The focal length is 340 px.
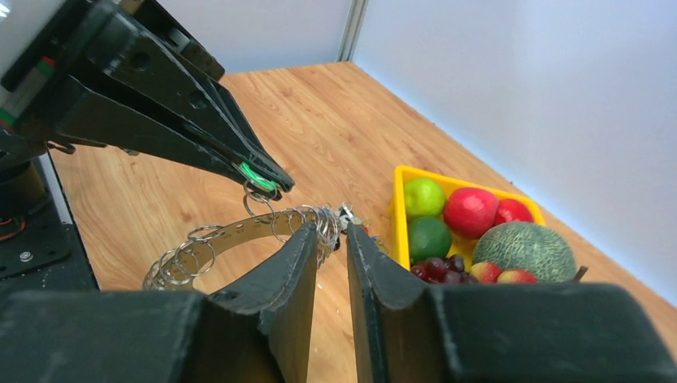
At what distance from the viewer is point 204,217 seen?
1.516ft

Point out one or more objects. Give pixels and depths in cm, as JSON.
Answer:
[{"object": "green tag", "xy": [257, 176], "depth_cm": 19.3}]

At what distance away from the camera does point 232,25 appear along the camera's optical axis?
72.7 cm

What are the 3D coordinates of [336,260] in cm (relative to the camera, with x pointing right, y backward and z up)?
(0.2, -46.5, -9.6)

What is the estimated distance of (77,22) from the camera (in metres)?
0.126

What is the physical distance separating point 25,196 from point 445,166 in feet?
2.144

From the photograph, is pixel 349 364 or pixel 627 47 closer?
pixel 349 364

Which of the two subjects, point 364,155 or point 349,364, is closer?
point 349,364

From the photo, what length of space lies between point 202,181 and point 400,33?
2.015 ft

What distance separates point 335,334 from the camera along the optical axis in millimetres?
390

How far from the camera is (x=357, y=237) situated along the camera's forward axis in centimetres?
11.9

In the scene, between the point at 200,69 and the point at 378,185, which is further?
the point at 378,185

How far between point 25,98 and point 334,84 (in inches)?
29.30

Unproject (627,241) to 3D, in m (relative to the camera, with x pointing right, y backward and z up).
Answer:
(0.519, -0.601, -0.092)

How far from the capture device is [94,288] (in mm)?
360

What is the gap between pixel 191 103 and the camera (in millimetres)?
157

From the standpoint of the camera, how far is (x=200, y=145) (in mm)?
173

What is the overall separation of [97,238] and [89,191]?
0.263 feet
